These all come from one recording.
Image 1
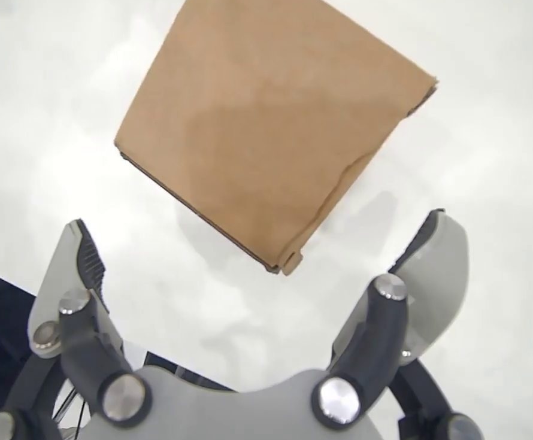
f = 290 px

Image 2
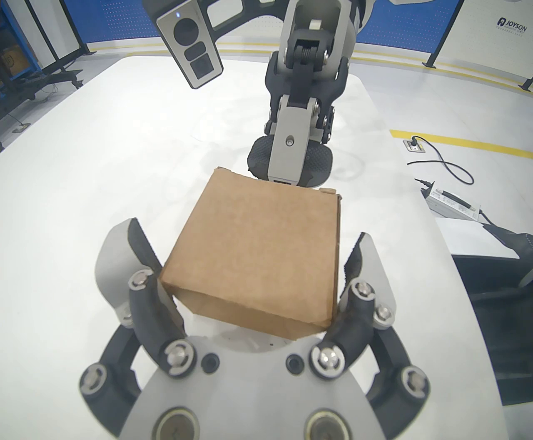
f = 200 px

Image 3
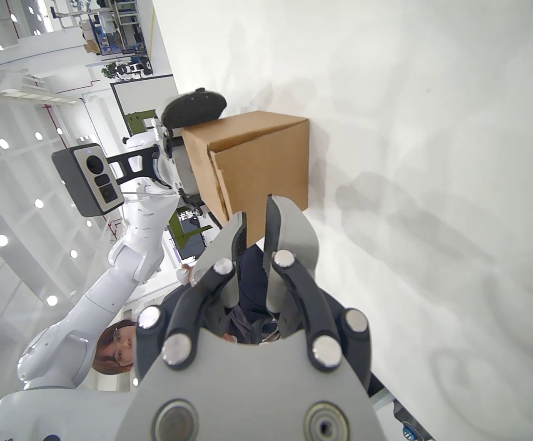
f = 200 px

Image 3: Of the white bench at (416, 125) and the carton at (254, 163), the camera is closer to the white bench.
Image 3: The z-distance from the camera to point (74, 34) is 385.6 cm.
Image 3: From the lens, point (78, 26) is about 374.6 cm away.
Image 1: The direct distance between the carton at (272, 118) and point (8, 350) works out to 55.5 cm.
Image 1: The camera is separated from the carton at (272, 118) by 9.5 cm.
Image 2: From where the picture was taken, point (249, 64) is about 46.2 cm away.
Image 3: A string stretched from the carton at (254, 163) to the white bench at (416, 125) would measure 9.3 cm.
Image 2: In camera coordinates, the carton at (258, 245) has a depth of 9.8 cm.
